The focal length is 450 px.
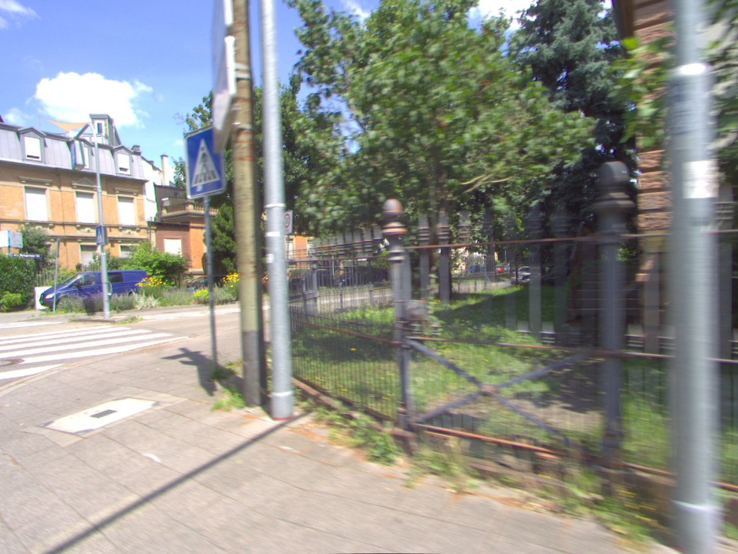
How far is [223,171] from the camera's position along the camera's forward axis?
5.48m

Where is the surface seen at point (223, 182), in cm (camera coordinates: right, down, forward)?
(-173, -109, 548)

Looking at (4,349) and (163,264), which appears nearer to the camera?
(4,349)

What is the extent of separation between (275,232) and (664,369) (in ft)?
13.1

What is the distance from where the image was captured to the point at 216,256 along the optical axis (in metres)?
34.8

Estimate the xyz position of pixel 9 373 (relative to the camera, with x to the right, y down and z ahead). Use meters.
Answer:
(-5.58, 1.45, 7.20)

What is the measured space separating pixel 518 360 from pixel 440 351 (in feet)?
3.31

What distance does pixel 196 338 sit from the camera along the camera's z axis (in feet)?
34.5

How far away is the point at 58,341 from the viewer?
10.2m

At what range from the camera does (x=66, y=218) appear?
2862 cm

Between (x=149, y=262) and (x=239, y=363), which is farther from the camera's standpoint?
(x=149, y=262)

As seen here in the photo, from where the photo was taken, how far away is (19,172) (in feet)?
88.0

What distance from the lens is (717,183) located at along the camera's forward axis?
1.81 metres

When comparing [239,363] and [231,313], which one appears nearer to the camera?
[239,363]

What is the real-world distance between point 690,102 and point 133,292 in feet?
73.3

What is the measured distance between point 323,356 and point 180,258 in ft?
87.1

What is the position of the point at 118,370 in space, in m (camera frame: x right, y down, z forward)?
(-3.76, 1.35, 6.91)

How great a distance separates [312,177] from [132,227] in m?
30.5

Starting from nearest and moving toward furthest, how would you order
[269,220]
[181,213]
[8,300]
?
1. [269,220]
2. [8,300]
3. [181,213]

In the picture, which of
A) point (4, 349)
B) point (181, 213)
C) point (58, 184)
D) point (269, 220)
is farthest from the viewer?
point (181, 213)

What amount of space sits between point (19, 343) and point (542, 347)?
10.6 metres

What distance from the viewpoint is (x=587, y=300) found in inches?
358

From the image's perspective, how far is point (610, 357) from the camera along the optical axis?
17.0 ft
